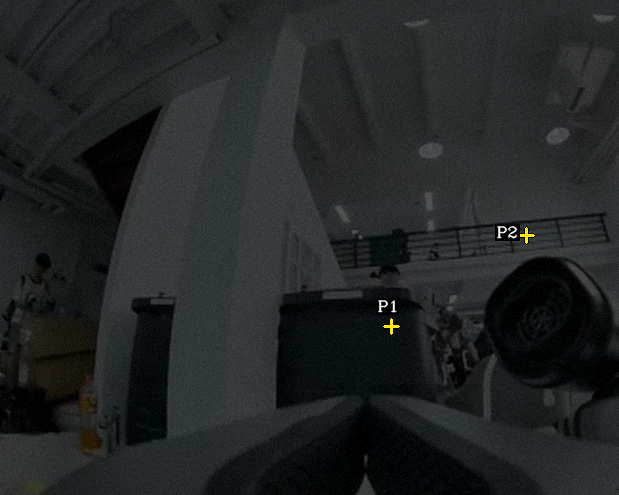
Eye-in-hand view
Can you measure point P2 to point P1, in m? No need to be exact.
about 6.4 m
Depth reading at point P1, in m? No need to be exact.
about 0.9 m
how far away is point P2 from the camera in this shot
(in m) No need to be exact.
about 5.3 m
